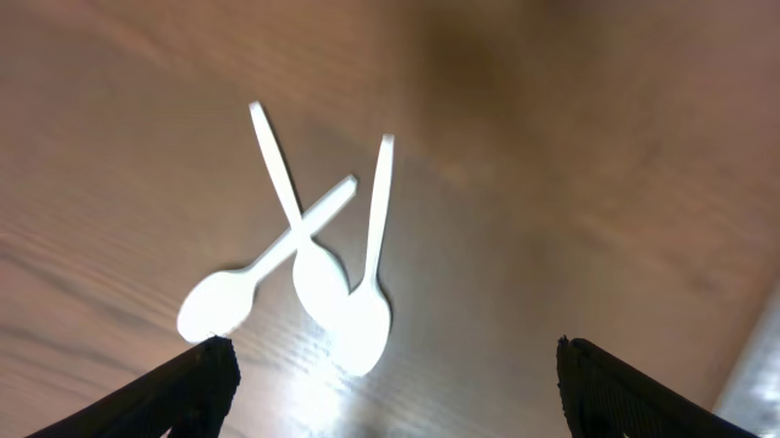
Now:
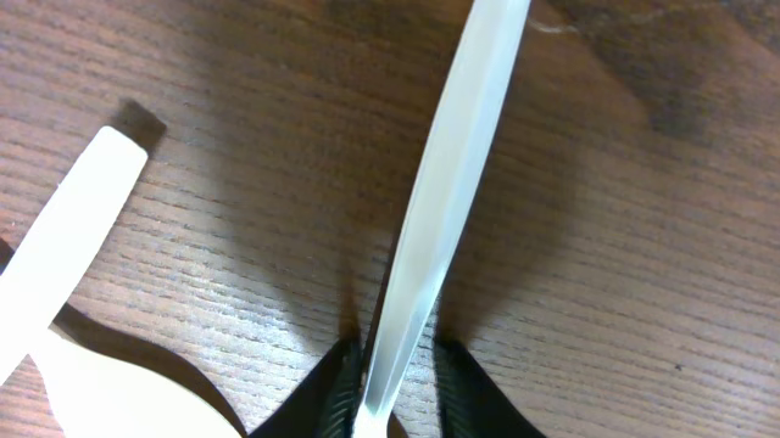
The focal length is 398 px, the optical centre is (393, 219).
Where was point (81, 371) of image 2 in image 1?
[308, 255]
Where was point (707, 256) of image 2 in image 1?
[506, 236]
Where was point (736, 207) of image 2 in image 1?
[511, 221]
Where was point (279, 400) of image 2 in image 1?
[367, 279]
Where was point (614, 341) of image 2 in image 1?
[482, 266]
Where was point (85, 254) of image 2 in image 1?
[327, 214]
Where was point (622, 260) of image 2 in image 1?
[480, 235]
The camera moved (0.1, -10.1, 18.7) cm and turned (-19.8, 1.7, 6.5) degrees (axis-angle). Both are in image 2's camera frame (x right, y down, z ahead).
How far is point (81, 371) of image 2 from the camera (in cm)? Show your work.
Same point in image 1: (308, 255)
Lens distortion: small
Without the rotation = (308, 255) rotated by (19.8, -1.7, -6.5) degrees = (290, 126)
Disparity in y = 126 − 371 = -245 px
Pixels from centre = 126 − 219 = -93 px
Depth = (focal length × move down − pixels from centre × move ahead) ÷ disparity = (398 × (-10.1) − (-93) × 18.7) ÷ (-245) = (-4019.8 − (-1739.1)) ÷ (-245) = -2280.7 ÷ (-245) = 9.3 cm
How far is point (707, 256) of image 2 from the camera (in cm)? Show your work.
Same point in image 1: (506, 236)
Lens distortion: small
Without the rotation = (506, 236) rotated by (19.8, -1.7, -6.5) degrees = (492, 82)
Disparity in x = 492 − 707 = -215 px
Pixels from centre = 492 − 393 = 99 px
Depth = (focal length × move right − pixels from centre × move ahead) ÷ disparity = (398 × 0.1 − 99 × 18.7) ÷ (-215) = (39.8 − 1851.3) ÷ (-215) = -1811.5 ÷ (-215) = 8.4 cm
